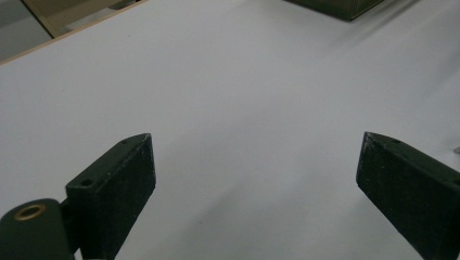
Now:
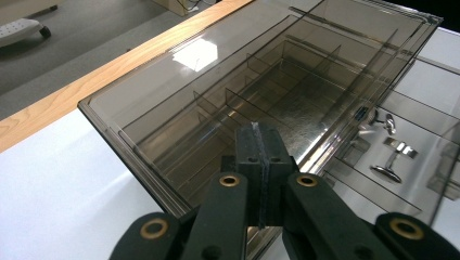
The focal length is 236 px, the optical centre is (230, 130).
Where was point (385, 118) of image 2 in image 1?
out of view
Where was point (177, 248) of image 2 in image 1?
on the gripper
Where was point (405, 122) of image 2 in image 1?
out of view
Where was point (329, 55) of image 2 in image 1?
out of view
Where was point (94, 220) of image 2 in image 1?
[232, 11]
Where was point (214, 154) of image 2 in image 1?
out of view
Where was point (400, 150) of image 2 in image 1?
out of view
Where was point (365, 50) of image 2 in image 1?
out of view
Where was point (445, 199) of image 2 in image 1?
out of view
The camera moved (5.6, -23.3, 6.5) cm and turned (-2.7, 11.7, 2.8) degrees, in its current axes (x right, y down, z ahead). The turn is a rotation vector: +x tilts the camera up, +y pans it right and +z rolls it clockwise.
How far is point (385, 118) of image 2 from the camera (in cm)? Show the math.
Same point in image 1: out of view, so can't triangulate
Estimated depth: about 25.2 cm
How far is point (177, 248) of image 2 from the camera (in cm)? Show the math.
Same point in image 1: it moves with the camera, so can't triangulate
Estimated depth: about 5.5 cm
